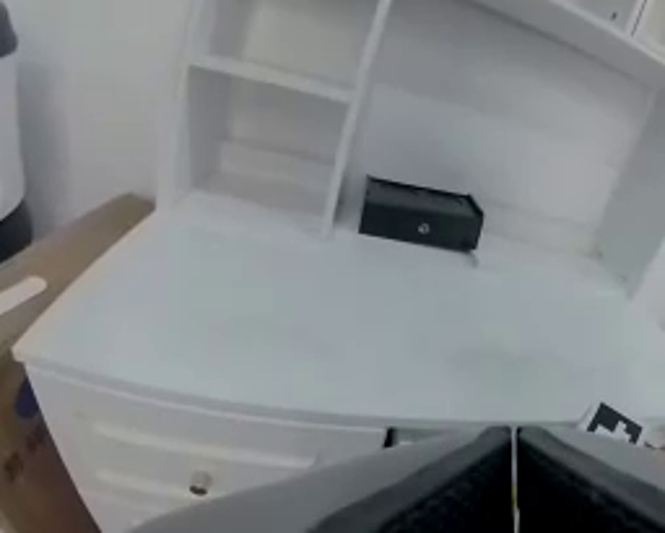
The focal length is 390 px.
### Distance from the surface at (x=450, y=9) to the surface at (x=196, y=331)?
About 684 mm.

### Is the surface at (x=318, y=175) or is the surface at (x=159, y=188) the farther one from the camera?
The surface at (x=318, y=175).

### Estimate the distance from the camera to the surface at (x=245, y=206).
About 740 mm.

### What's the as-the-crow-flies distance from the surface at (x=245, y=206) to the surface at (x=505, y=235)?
About 562 mm.

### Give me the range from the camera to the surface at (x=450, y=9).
About 649 mm.

